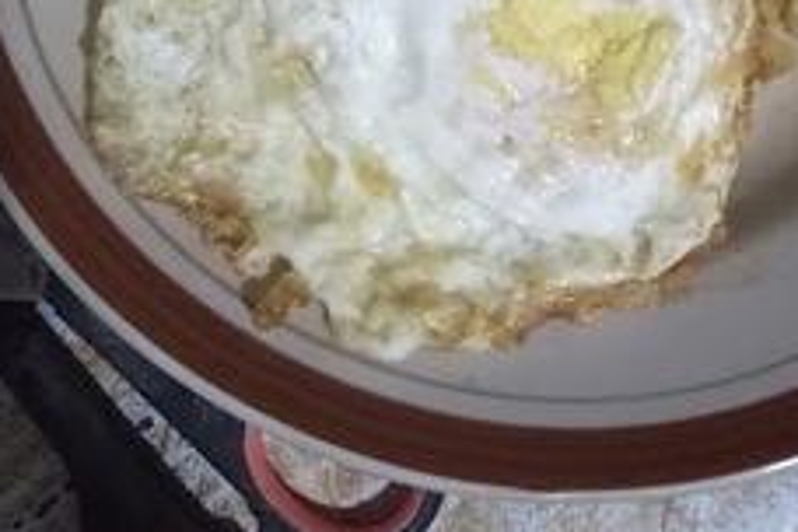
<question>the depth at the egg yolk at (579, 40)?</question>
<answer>Around 462mm.</answer>
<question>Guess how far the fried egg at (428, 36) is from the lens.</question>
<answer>462mm.</answer>
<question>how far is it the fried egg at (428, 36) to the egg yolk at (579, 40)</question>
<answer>approx 26mm</answer>
